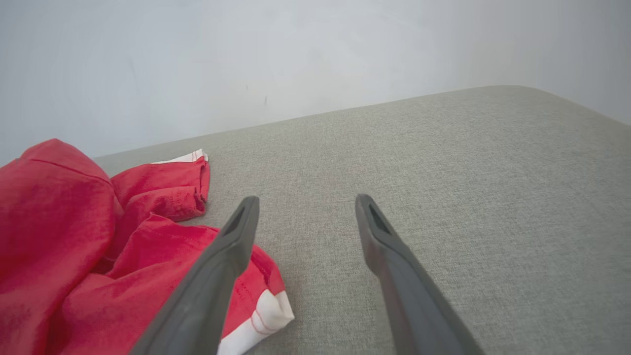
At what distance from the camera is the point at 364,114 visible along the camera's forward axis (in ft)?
1.209

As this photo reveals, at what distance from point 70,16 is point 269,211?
0.658 meters

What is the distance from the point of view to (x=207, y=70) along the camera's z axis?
1.733 ft

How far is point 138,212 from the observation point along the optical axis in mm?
202

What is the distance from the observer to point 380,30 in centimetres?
48.5

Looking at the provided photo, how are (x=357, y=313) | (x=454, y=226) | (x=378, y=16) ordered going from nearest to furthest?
1. (x=357, y=313)
2. (x=454, y=226)
3. (x=378, y=16)

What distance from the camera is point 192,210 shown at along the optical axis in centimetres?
21.4

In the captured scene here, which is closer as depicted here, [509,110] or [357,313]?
[357,313]

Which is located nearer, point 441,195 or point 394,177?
point 441,195

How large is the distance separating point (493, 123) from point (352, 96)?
1.135 ft

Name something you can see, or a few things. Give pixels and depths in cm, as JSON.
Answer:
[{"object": "garment", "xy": [59, 236], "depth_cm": 15.2}]

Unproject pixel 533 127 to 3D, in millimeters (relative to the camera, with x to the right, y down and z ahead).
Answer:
(238, -77, 260)

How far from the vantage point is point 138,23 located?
0.471 metres

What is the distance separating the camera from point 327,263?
166 millimetres

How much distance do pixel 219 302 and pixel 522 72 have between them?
73.8cm

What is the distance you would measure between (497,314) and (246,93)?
1.936 feet

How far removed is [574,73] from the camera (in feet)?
1.708

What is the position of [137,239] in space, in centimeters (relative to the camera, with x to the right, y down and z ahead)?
(-13.9, 3.3, 18.1)
